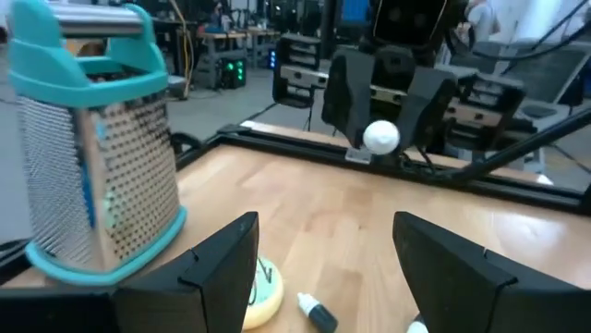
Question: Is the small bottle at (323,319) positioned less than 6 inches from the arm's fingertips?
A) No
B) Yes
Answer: A) No

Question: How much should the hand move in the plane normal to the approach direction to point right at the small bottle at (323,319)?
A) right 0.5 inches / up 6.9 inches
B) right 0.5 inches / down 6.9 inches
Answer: B) right 0.5 inches / down 6.9 inches

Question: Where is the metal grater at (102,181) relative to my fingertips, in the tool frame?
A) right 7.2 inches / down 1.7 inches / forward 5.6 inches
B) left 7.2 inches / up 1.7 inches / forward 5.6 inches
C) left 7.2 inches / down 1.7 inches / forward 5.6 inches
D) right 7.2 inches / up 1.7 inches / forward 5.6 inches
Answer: C) left 7.2 inches / down 1.7 inches / forward 5.6 inches

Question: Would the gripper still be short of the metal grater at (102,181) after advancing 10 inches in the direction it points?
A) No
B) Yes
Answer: A) No

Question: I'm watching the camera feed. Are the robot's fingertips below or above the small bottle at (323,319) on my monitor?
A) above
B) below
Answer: A) above

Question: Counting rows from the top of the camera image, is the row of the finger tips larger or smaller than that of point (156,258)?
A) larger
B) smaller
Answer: B) smaller

